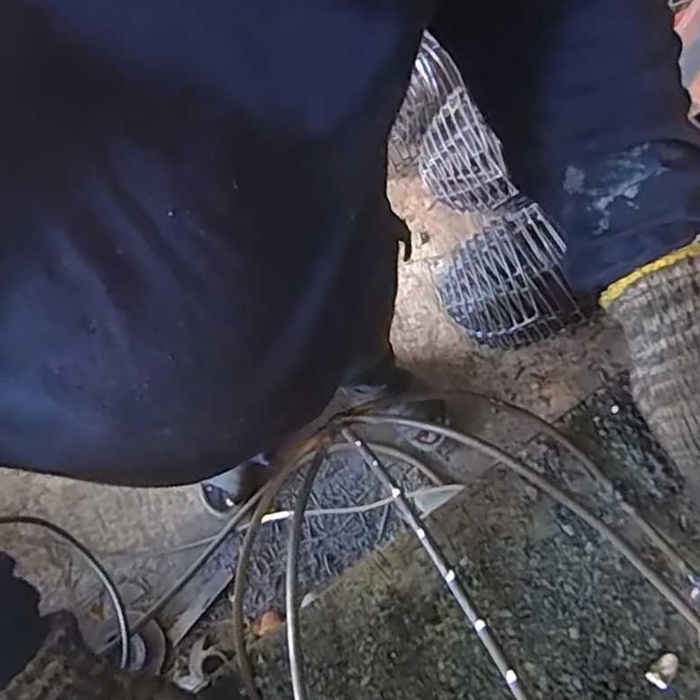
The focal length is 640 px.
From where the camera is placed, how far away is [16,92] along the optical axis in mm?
168

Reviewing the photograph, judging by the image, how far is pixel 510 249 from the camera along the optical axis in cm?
116.5

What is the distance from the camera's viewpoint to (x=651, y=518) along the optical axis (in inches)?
13.85

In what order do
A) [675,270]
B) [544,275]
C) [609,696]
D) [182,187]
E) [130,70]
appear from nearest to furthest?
[130,70] → [182,187] → [675,270] → [609,696] → [544,275]

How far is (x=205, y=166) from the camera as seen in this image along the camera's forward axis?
0.732ft

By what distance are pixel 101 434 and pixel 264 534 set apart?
0.99m

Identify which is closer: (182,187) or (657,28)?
(182,187)

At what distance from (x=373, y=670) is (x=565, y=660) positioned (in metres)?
0.10

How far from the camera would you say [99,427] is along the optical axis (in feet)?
0.87

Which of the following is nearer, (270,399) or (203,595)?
(270,399)

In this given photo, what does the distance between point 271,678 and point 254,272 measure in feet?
0.72

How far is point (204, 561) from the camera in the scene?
1197 millimetres

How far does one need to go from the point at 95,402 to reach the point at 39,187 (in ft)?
0.30

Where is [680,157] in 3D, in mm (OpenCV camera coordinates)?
(154, -89, 293)

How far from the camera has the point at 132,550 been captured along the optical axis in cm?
119.1

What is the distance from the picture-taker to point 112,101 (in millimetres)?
184

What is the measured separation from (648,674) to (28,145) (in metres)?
0.37

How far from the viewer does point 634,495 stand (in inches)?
13.90

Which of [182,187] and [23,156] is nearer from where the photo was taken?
[23,156]

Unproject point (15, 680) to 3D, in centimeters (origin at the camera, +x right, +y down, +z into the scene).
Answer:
(-13.8, 13.7, 26.5)

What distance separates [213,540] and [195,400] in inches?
39.80

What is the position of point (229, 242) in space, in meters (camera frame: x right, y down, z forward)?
(-0.046, -0.040, 0.241)

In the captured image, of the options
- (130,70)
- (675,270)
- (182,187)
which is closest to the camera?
(130,70)
